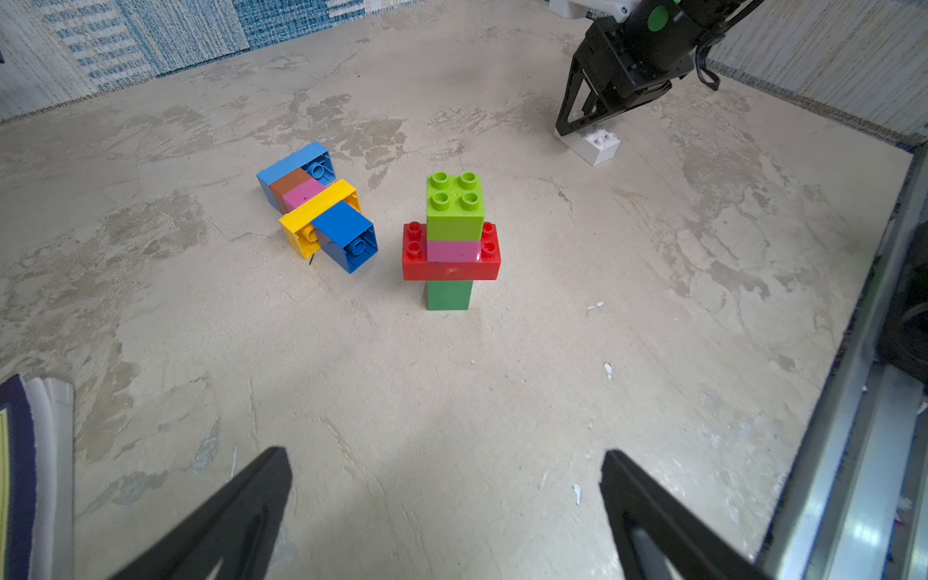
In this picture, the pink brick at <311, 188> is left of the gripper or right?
left
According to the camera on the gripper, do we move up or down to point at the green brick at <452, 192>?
up
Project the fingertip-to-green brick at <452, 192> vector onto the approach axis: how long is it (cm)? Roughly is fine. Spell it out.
twelve centimetres
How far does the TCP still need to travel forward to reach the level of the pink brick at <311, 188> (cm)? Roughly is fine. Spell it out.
twenty-one centimetres
